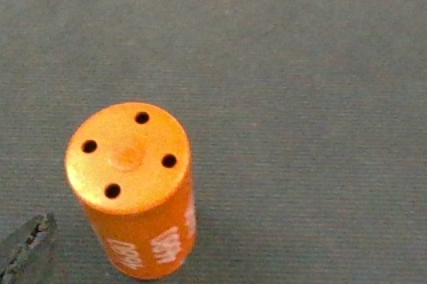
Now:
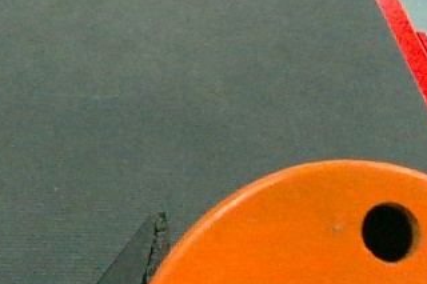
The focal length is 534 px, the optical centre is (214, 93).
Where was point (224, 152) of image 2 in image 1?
[255, 258]
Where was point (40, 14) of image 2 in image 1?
[13, 24]
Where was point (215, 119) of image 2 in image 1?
[245, 196]
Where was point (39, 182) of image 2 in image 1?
out of view
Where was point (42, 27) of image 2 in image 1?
[11, 46]
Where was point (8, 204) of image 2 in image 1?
out of view
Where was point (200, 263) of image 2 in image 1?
moved
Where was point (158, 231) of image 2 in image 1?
on the gripper
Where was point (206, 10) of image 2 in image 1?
out of view
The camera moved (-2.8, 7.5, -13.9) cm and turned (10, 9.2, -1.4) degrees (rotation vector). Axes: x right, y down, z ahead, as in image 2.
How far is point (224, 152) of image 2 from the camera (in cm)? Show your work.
In image 1: (255, 258)
Lens distortion: small
Corrected for the turn = (255, 258) rotated by (-10, -9.2, 1.4) degrees = (163, 367)
Shift in y = 367 − 152 = 215 px
Pixels from centre = 367 − 93 = 274 px
Depth = (focal length × move down − pixels from centre × move ahead) / shift = (534 × 7.5 − 274 × (-13.9)) / 215 = (4005 − (-3808.6)) / 215 = 7813.6 / 215 = 36.3 cm
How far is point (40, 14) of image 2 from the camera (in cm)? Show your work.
In image 1: (13, 24)
Lens distortion: small
Corrected for the turn = (13, 24) rotated by (-10, -9.2, 1.4) degrees = (-89, 110)
Shift in x = -89 − 40 = -129 px
Pixels from centre = -89 − 214 = -303 px
Depth = (focal length × move right − pixels from centre × move ahead) / shift = (534 × (-2.8) − (-303) × (-13.9)) / (-129) = (-1495.2 − 4211.7) / (-129) = -5706.9 / (-129) = 44.2 cm
